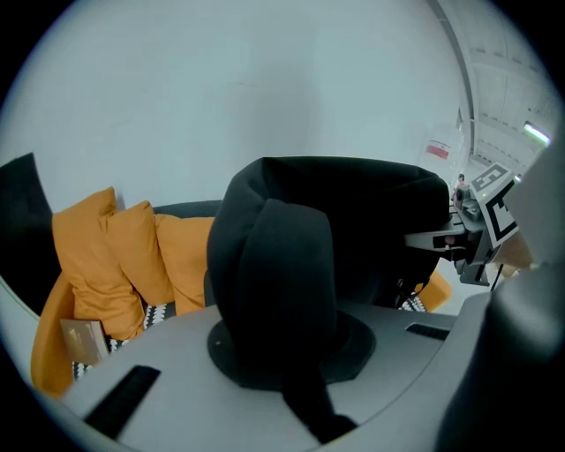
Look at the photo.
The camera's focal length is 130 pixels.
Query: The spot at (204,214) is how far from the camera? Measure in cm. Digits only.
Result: 40.0
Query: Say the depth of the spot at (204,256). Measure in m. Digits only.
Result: 0.318
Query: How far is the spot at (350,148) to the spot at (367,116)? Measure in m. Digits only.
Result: 0.176
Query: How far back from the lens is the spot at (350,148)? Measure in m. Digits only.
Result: 0.490
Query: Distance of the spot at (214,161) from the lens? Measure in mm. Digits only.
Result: 368
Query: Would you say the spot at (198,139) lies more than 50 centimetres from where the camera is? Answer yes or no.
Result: No.
